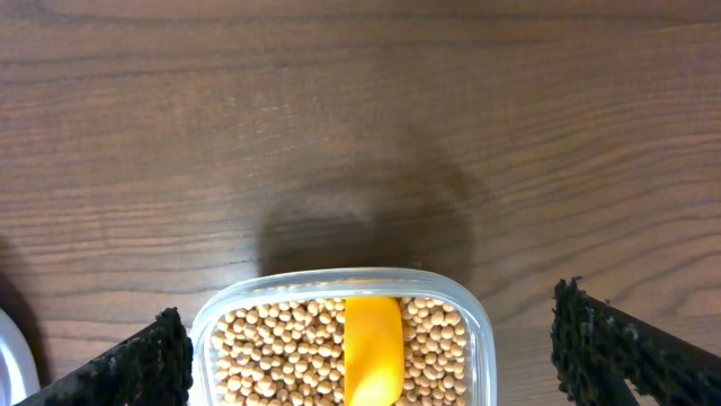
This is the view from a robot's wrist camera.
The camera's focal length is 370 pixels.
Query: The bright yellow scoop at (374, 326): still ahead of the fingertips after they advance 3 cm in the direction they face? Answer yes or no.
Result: yes
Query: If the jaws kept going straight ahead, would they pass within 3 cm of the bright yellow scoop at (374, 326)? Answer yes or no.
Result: no
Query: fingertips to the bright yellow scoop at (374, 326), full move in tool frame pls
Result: right by 0.9 cm, down by 6.6 cm, forward by 7.3 cm
